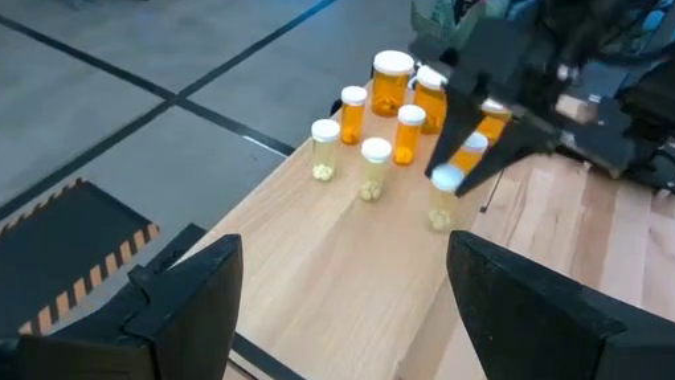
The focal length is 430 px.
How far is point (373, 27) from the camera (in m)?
2.897
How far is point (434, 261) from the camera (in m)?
0.369
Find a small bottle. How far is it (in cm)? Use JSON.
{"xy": [412, 114], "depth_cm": 42.2}
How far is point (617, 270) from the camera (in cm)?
54.1
